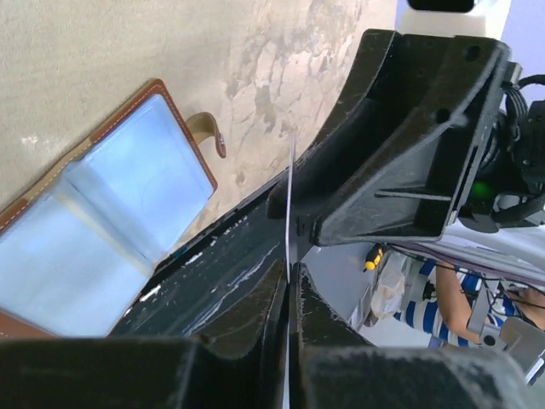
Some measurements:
Does the card at [289, 196] lie beyond 80 millimetres of the camera? -> yes
Does the spot at [458, 96] lie beyond 100 millimetres of the camera? -> yes
Does the spot at [234, 248] lie beyond 200 millimetres of the camera? -> yes
Does the spot at [156, 65] lie beyond 400 millimetres of the camera? -> no
Does the spot at [394, 267] lie beyond 2400 millimetres of the camera? -> no
Does the spot at [375, 313] lie beyond 700 millimetres of the camera? -> yes
How far away from the viewer does the spot at [5, 218] sit? -> ~183 millimetres
How far is the spot at [392, 112] from where the picture was taken? -> ~190 millimetres
